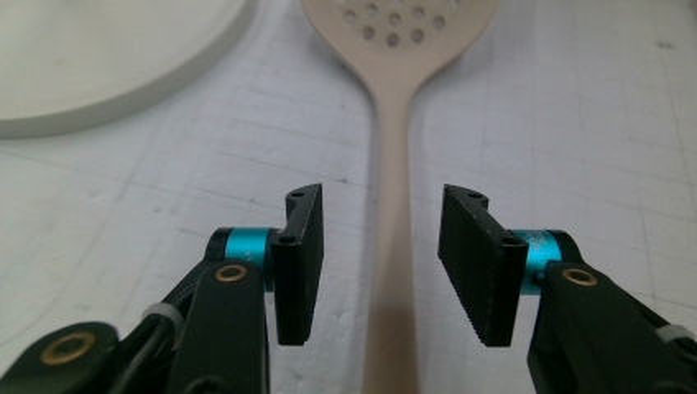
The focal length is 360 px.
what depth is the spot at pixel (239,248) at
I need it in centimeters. 7.7
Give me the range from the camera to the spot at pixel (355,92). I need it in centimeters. 18.5
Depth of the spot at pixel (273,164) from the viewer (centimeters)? 16.4
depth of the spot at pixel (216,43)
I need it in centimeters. 18.5
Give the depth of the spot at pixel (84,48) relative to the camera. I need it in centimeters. 17.7
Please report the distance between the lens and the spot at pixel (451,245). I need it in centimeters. 9.8
